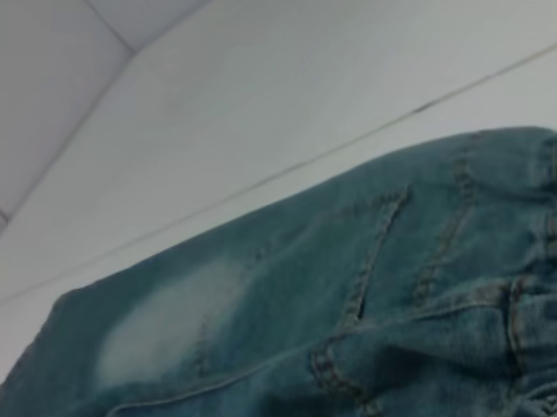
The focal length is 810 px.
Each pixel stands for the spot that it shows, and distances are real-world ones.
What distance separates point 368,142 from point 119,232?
303mm

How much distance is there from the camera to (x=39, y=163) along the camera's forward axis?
1135 mm

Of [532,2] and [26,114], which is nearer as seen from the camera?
[532,2]

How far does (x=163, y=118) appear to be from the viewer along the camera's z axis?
925mm

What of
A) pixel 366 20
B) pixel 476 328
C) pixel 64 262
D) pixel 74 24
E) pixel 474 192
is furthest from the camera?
pixel 74 24

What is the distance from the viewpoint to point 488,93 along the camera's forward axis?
457 millimetres

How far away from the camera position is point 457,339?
27.9 centimetres

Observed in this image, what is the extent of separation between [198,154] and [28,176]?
464mm

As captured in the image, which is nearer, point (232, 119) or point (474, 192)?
point (474, 192)

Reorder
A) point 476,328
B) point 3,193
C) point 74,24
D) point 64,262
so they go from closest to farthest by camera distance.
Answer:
point 476,328, point 64,262, point 3,193, point 74,24

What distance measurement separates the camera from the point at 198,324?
0.48 m

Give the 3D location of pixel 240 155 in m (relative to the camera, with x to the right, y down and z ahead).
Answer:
(-0.031, -0.043, 0.663)

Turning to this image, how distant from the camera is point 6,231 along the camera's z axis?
1057 millimetres

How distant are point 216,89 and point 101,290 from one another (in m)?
0.29

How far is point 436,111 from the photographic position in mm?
485

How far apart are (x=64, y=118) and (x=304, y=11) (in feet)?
1.59

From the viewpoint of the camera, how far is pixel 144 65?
1209 mm

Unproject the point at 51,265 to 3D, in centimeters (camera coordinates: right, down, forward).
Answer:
(-22.3, 5.6, 80.6)

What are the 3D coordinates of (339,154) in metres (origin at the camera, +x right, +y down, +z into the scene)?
(0.040, -0.035, 0.533)

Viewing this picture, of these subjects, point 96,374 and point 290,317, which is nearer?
point 290,317

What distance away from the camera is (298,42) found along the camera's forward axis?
0.77 meters

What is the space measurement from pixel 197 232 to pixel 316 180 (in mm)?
119

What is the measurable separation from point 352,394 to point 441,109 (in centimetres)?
23.3
